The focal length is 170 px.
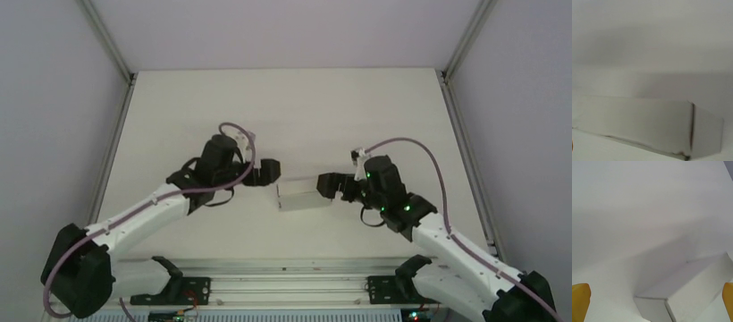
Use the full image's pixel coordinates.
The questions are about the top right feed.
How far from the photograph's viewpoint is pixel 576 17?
1.652 ft

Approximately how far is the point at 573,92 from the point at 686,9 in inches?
12.19

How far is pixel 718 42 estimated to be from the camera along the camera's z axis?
0.233 m

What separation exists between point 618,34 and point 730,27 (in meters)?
0.228

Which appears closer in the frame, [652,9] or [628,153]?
[628,153]

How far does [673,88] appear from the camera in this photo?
25.2cm

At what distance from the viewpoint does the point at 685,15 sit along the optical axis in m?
0.279

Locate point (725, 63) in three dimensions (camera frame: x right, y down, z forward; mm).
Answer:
(97, -23, 220)

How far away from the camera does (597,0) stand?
0.462m

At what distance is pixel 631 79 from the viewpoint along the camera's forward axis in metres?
0.303

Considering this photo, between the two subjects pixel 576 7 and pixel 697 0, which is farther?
pixel 576 7

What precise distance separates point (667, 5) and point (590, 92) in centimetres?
23.8

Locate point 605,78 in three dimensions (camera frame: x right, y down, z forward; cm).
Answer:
(-9.9, -0.4, 34.6)

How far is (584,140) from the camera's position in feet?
1.064

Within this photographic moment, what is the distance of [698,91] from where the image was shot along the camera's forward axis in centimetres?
23.0

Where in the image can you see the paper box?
(643, 125)

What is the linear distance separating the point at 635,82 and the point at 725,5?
7.41 inches

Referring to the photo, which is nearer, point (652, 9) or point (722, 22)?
point (722, 22)
